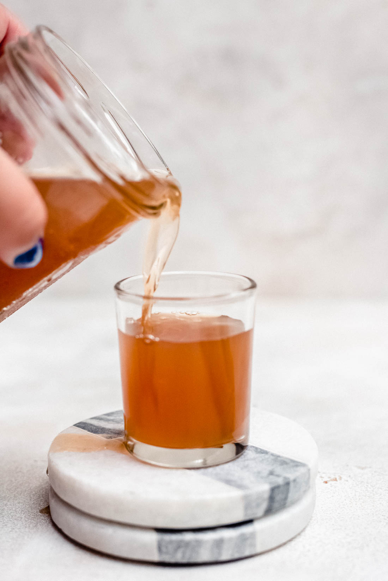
The camera is separated from the shot glass base at [183, 455] by 36.1 cm.
The distance between the lens and the shot glass at [186, 367] is 35.6 cm.
Between the shot glass base at [183, 455] and the marble coaster at [181, 490], the distance is 2.2 cm.
From where the picture was taken, the shot glass rim at [193, 298] is about 34.9 cm away.
The straight-line distance between pixel [233, 374] and the shot glass rim at [193, 298] is 3.6 cm.
The marble coaster at [181, 490] has a depth from the camera of 34.1 cm.
The real-world distance between the shot glass at [186, 367] and pixel [8, 447] is approximately 11.8 cm.
Given pixel [108, 158] and pixel [40, 480], the farther one from the lens is pixel [40, 480].
